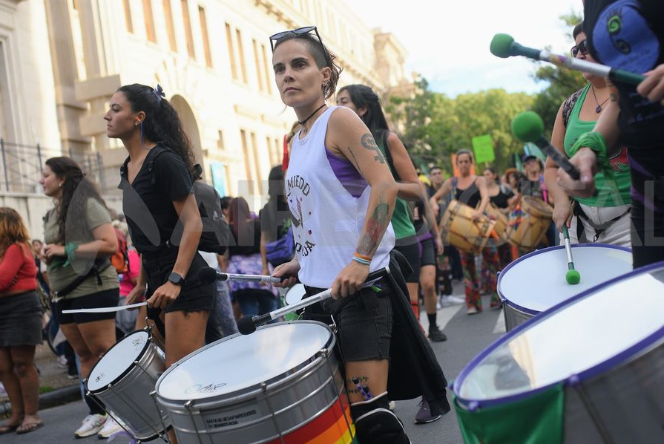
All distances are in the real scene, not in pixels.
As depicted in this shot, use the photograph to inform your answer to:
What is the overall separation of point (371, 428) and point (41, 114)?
18361mm

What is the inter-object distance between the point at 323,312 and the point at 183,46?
28.1 metres

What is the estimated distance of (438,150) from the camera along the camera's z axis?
5044 centimetres

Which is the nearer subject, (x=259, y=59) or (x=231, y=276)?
(x=231, y=276)

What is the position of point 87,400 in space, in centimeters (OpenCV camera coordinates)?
(-149, 109, 515)

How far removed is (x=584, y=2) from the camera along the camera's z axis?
2290 mm

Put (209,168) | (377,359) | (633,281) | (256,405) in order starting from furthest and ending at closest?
(209,168) > (377,359) > (256,405) > (633,281)

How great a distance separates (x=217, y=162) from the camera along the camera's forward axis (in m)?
31.1

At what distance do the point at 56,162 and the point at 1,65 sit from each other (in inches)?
532

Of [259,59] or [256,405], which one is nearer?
[256,405]

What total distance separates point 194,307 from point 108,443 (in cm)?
268

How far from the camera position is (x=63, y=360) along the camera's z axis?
35.5 ft

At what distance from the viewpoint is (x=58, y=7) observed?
21.9 metres

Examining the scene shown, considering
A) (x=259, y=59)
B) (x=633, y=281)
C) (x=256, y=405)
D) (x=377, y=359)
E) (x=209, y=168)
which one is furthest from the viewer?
(x=259, y=59)

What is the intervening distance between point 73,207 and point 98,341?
3.40 feet

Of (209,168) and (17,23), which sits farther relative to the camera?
(209,168)

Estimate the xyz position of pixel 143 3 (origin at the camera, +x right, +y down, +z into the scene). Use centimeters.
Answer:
(-621, -722, 2764)

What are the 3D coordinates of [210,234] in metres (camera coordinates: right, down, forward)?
(-0.71, 0.07, 4.87)

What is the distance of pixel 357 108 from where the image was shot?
5431mm

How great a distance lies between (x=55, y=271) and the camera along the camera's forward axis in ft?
21.2

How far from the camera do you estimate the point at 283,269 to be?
142 inches

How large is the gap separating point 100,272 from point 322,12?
4951 centimetres

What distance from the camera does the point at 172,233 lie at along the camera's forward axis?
431 cm
